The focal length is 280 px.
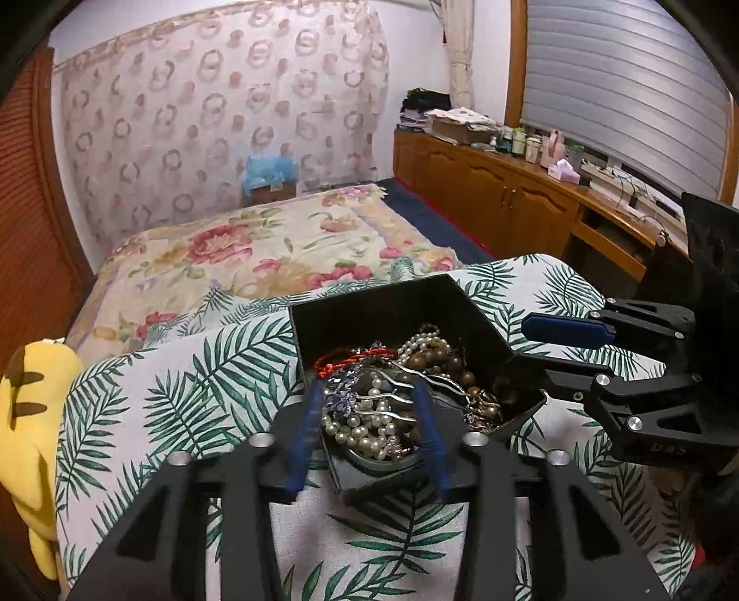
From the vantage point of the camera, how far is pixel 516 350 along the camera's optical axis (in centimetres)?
23.8

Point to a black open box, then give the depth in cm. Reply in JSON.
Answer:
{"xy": [370, 305], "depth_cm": 20.9}

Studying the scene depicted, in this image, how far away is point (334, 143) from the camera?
1736 millimetres

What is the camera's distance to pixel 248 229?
100.8 centimetres

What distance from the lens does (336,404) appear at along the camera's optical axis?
0.163m

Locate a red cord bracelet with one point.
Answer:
(350,358)

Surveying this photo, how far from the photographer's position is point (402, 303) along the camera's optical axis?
0.720 feet

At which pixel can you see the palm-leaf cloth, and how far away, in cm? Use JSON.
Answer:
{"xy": [184, 398], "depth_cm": 19.0}

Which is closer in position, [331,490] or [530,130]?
[331,490]

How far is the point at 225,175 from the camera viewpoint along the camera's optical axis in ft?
5.109

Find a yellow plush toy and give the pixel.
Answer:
(28, 407)

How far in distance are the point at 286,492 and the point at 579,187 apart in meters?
1.582

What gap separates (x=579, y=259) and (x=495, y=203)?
542mm

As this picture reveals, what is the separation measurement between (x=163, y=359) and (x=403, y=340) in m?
0.224

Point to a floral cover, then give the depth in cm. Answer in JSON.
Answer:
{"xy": [258, 250], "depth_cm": 89.6}

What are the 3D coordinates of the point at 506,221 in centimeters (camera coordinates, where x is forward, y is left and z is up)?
(130.7, -71.8, 48.7)

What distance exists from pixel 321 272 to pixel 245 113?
1.462 meters

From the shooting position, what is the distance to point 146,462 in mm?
144

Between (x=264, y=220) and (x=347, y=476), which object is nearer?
(x=347, y=476)

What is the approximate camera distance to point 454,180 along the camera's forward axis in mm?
1539

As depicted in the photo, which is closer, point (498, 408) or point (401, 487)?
point (401, 487)

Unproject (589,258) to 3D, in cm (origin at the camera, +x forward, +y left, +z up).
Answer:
(112.3, -114.1, 29.3)
